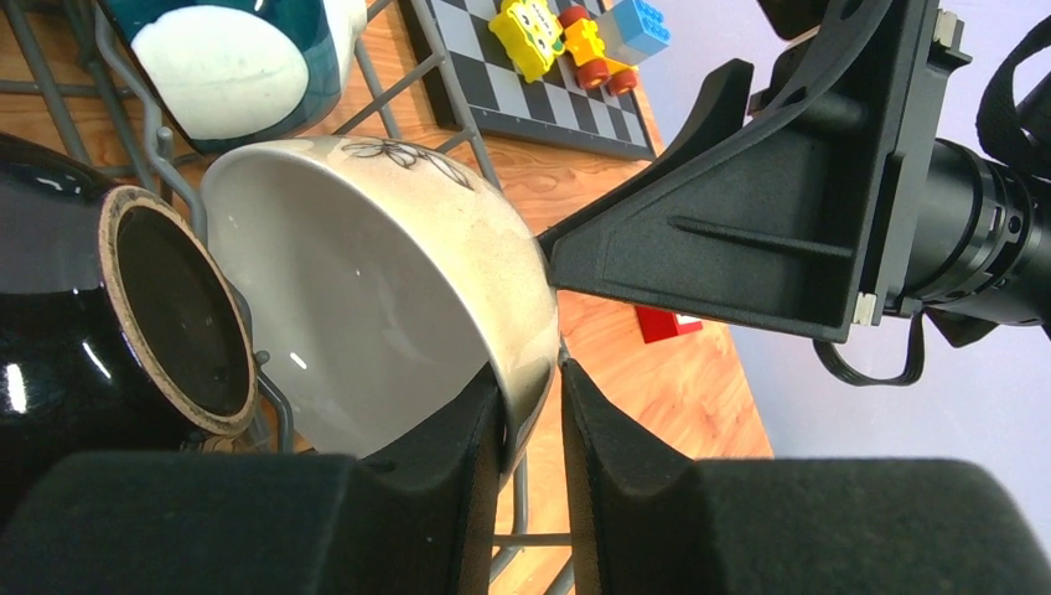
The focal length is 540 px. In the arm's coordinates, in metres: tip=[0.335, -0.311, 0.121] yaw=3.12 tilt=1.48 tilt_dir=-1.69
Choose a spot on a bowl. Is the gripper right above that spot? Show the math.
Bowl: at (373, 248)
Going straight down, the gripper lands at: (415, 409)
Gap right in the image: about -0.040 m
Gap up in the image: about 0.033 m
Image right, in the arm's axes = (cos(yaw), sin(yaw)) = (cos(3.12), sin(3.12)) = (-1.000, 0.022)
Image up, in the arm's axes = (-sin(yaw), cos(yaw)) = (-0.022, -1.000)
Move = gap right * image right + gap up * image up = -0.040 * (-1.000, 0.022) + 0.033 * (-0.022, -1.000) = (0.039, -0.034) m
Goal = tip + move = (0.335, -0.311) + (0.039, -0.034) = (0.374, -0.345) m
Distance to move = sqrt(0.039^2 + (-0.034)^2) = 0.052 m
Lined up (within 0.02 m)? 0.052 >= 0.02, so no
